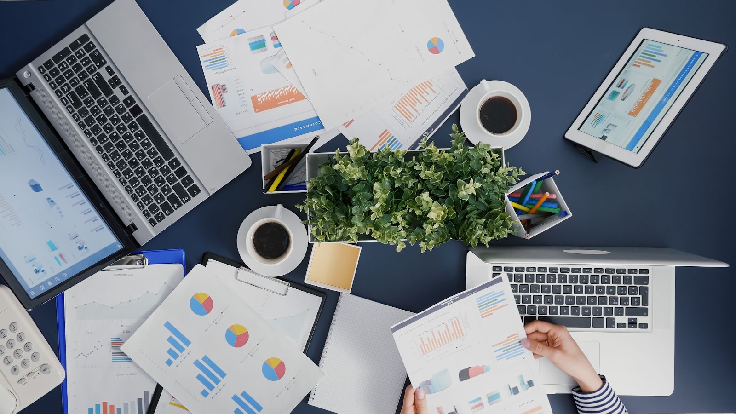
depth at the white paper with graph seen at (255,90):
1042 mm
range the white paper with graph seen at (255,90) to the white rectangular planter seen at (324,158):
204 mm
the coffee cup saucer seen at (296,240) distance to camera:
1002 mm
